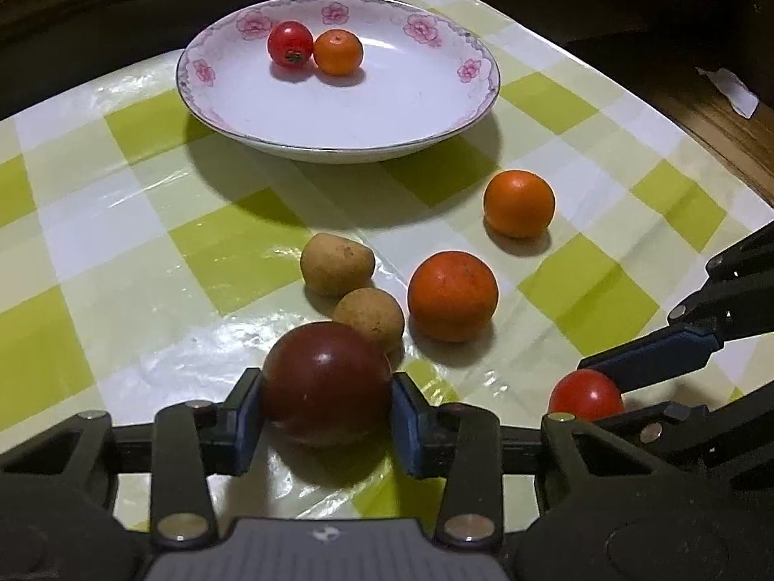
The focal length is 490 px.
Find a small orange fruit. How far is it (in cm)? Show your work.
Pixel: (453, 294)
Edge pixels: (407, 296), (498, 296)
Span in pixels = 498 − 407 = 91 px
Real span ≈ 3.4 cm
Distance from the camera = focal length × real span / span in pixels = 490 × 3.4 / 91 = 18.3 cm
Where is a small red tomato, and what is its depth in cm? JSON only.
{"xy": [588, 394], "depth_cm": 14.1}
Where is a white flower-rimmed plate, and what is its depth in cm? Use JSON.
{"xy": [428, 78], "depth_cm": 28.5}
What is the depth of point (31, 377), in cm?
16.6
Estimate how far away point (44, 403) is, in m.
0.160
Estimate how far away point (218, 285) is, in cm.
20.0
